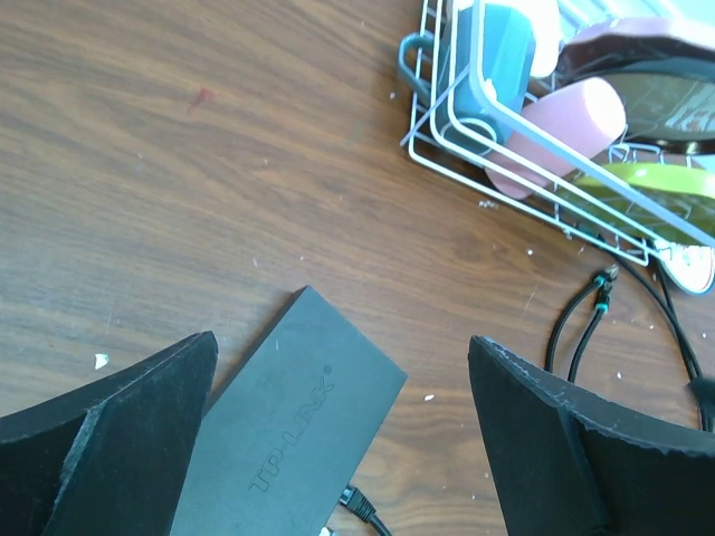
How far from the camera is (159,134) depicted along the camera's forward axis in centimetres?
28.7

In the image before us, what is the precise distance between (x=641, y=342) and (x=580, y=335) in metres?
0.124

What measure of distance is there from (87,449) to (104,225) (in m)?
0.216

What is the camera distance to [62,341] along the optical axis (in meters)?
0.234

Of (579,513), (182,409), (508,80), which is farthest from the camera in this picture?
(508,80)

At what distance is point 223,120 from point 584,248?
1.385 feet

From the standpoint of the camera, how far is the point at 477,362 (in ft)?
0.450

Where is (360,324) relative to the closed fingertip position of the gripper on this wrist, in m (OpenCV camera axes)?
(0.005, 0.016, 0.183)

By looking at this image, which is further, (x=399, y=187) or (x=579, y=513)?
(x=399, y=187)

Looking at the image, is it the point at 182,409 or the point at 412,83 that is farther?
the point at 412,83

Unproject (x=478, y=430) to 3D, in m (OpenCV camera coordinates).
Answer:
(0.096, 0.134, 0.366)

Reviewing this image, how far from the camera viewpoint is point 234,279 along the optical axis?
0.290m

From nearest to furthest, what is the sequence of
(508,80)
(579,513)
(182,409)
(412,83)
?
1. (579,513)
2. (182,409)
3. (508,80)
4. (412,83)

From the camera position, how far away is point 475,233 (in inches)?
16.55

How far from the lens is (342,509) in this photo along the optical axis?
0.289 m

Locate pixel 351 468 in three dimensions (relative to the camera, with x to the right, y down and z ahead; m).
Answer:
(-0.008, 0.125, 0.275)

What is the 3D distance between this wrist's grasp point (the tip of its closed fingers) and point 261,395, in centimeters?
13.1

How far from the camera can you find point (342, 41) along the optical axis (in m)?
0.390

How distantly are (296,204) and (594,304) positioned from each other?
368mm

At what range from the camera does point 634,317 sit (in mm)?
534

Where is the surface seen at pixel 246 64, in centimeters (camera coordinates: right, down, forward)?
(-9.1, -16.0, 33.3)

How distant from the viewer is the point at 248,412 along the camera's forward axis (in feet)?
0.825

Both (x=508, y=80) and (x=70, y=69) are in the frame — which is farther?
(x=508, y=80)

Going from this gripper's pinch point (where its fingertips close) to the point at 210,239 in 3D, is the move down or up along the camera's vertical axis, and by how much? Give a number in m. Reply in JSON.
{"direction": "up", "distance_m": 0.046}

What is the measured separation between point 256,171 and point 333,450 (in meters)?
0.200

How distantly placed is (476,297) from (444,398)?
9.9 centimetres

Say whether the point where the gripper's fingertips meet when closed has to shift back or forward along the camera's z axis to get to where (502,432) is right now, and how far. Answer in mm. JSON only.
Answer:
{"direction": "back", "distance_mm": 34}
